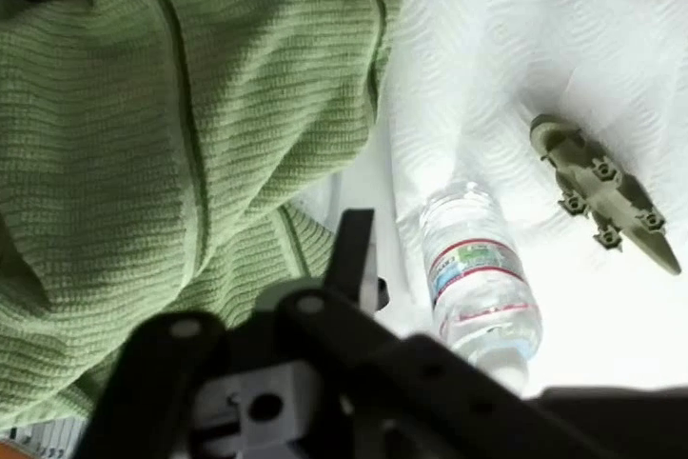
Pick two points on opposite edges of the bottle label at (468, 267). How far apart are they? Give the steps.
Actual size ≈ 5.6 cm
Edges: (429, 278), (516, 254)
Size in the image = √((516 - 429)² + (278 - 254)²) = 90 px
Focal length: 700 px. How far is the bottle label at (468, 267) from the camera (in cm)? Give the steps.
Distance = focal length × actual size / size in the image = 700 × 5.6 / 90 = 43.6 cm
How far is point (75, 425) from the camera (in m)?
0.298
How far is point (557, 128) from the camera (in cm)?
48.3
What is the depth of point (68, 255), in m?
0.230
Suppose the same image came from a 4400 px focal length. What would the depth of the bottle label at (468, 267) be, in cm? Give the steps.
Distance = focal length × actual size / size in the image = 4400 × 5.6 / 90 = 273.8 cm
